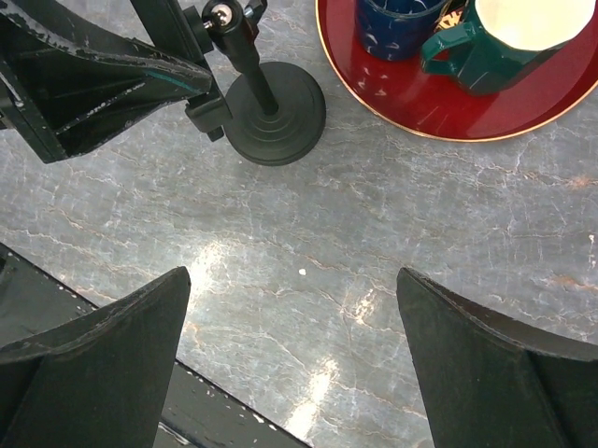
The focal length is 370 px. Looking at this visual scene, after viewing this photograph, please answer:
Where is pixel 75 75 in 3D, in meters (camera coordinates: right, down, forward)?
(-0.084, -0.057, 0.137)

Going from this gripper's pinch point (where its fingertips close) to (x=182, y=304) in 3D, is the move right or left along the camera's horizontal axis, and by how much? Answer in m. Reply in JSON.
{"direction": "left", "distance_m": 0.043}

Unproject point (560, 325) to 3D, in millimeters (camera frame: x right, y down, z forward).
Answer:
(256, 98, 352)

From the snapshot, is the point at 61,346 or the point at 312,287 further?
the point at 312,287

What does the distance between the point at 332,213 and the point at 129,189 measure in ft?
0.75

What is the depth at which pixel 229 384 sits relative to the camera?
1.252 feet

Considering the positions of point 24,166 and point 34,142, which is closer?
point 34,142

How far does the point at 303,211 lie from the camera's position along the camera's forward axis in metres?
0.39

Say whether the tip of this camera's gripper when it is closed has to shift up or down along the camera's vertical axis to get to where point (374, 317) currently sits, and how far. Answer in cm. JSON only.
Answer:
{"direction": "down", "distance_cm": 7.4}

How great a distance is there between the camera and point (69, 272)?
0.41m

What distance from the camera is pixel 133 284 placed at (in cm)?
40.0

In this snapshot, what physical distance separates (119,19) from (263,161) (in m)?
0.25

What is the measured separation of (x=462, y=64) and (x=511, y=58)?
0.06 metres

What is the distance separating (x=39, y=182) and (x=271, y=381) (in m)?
0.35

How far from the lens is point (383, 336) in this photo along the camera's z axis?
36.9 cm

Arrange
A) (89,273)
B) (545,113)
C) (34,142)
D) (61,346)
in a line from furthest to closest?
(89,273) > (545,113) > (34,142) > (61,346)

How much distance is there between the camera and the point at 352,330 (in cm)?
37.3

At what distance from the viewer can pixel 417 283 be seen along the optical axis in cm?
12.5

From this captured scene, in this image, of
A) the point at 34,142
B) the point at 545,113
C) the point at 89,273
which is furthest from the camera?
the point at 89,273

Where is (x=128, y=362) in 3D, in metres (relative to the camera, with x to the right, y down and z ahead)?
(-0.045, 0.036, 0.096)

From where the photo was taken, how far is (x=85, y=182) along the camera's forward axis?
0.41 m

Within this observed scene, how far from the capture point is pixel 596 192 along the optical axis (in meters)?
0.36

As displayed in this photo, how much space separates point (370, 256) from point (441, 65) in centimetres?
19.2

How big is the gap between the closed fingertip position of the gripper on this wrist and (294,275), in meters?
0.24

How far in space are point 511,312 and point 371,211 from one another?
169 mm

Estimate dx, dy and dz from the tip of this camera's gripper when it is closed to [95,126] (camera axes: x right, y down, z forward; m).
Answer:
(-0.091, -0.066, 0.018)

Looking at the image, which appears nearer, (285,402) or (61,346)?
(61,346)
